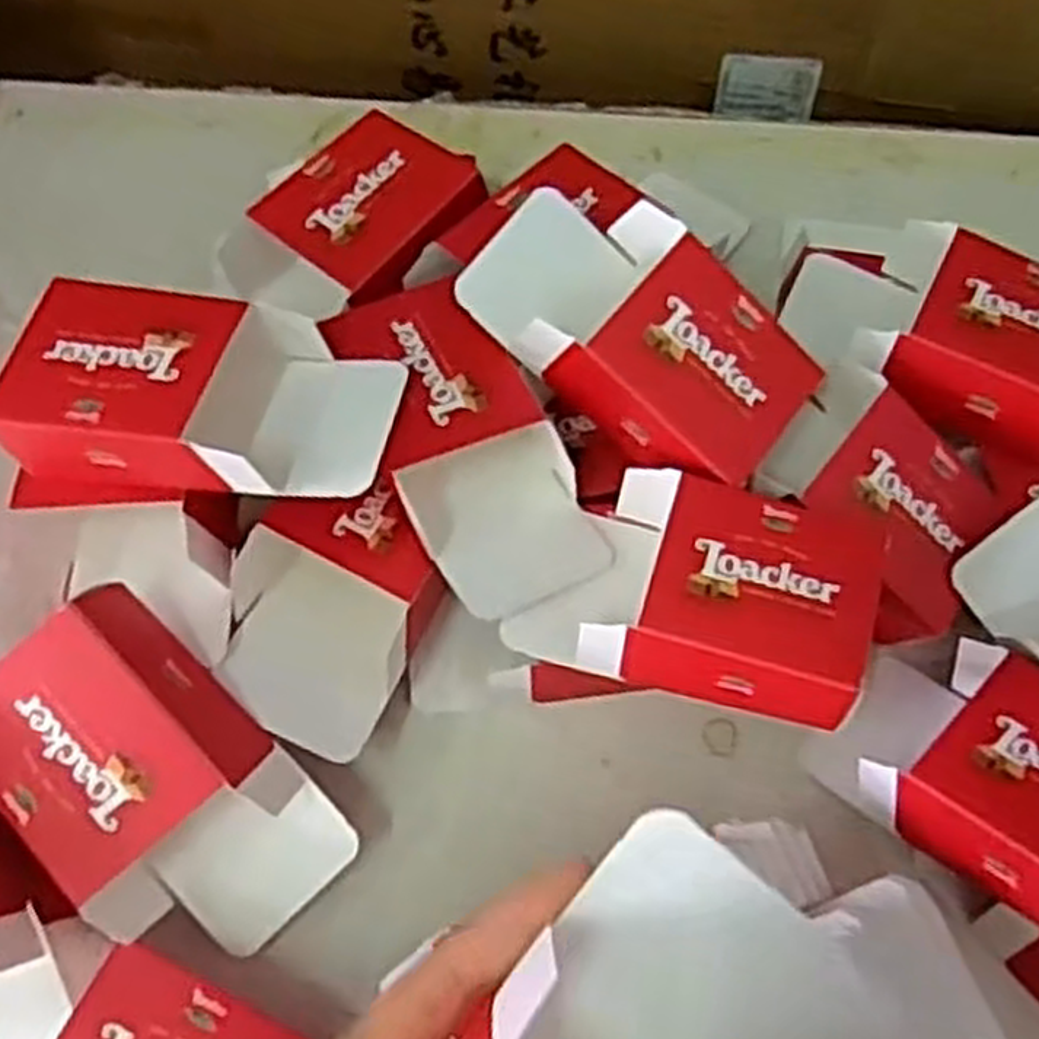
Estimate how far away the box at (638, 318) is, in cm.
56.1
